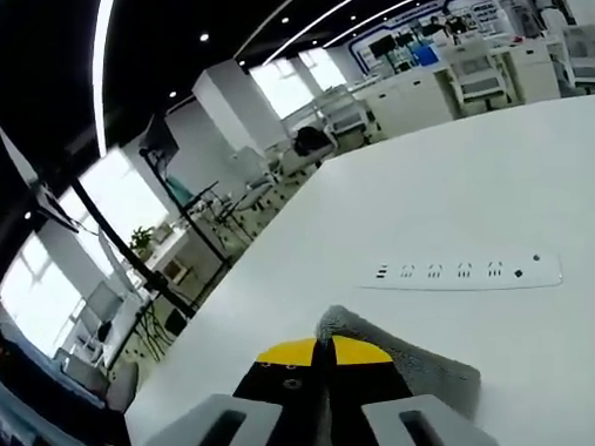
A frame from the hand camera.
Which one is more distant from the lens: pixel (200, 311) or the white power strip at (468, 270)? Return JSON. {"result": "pixel (200, 311)"}
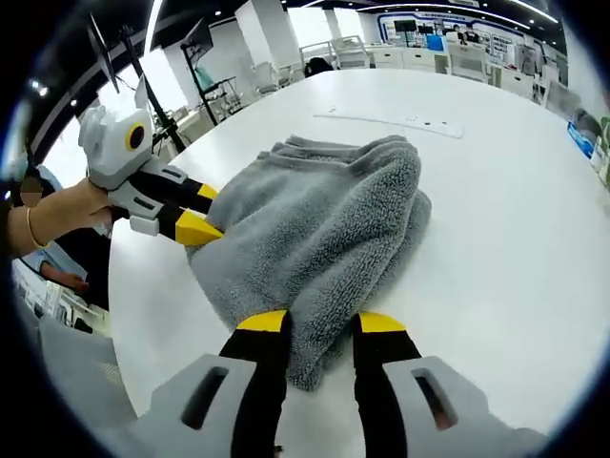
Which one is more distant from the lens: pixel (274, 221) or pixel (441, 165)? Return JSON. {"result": "pixel (441, 165)"}
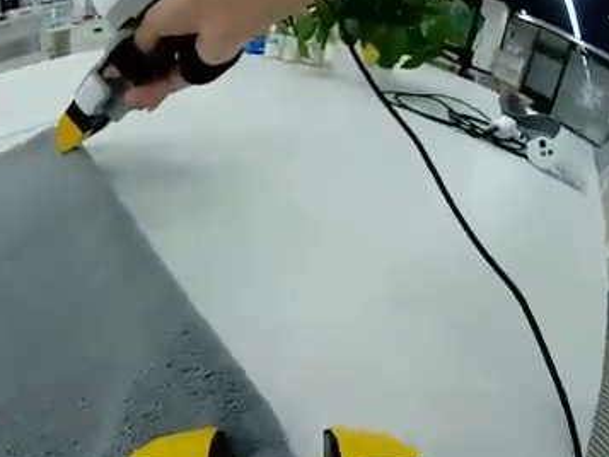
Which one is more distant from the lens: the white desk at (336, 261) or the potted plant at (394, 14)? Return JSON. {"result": "potted plant"}
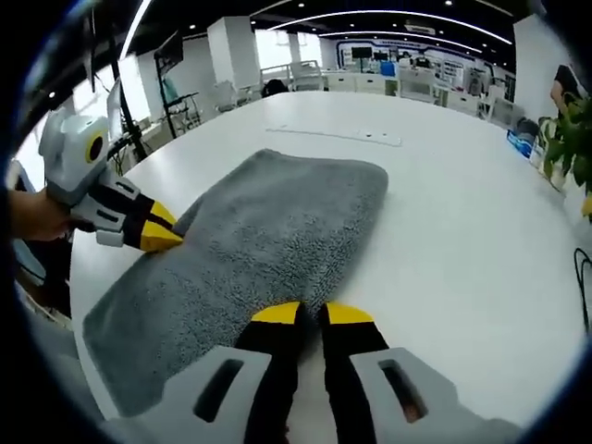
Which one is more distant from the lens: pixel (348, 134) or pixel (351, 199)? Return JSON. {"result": "pixel (348, 134)"}
